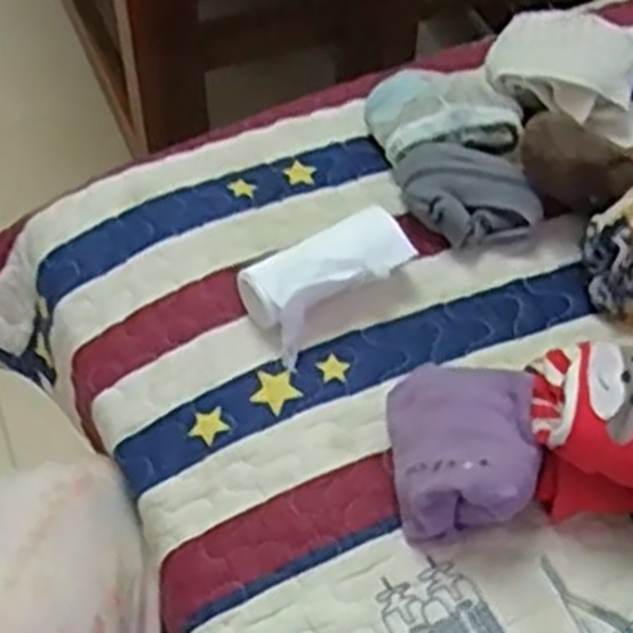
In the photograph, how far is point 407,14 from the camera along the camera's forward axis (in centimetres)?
112.8

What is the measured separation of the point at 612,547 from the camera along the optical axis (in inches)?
18.24

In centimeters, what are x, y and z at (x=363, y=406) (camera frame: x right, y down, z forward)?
(2.4, 4.6, 51.5)

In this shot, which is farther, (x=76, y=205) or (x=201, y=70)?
(x=201, y=70)

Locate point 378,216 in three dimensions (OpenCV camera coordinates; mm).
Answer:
(34, -55, 562)

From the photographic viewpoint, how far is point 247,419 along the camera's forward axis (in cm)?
52.0

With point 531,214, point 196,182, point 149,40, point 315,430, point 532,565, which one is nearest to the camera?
point 532,565

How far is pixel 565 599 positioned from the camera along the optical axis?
0.448 m

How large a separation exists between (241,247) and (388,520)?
0.622ft

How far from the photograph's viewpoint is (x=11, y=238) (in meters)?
0.645

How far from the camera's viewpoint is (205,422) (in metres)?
0.524

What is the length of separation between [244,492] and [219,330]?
0.099 metres

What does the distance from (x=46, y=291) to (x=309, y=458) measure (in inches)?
8.24

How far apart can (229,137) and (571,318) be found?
24.6cm

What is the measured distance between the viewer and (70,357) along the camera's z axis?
1.939 feet

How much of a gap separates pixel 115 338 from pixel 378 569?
0.208 metres

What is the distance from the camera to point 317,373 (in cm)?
53.1

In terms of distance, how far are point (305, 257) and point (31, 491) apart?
196mm

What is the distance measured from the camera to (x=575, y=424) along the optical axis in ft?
1.410

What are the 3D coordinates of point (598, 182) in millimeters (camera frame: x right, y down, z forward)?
(154, -73, 554)

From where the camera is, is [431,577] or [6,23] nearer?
[431,577]

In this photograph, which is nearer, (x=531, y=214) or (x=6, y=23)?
(x=531, y=214)

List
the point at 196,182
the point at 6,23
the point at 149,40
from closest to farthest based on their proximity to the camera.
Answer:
1. the point at 196,182
2. the point at 149,40
3. the point at 6,23
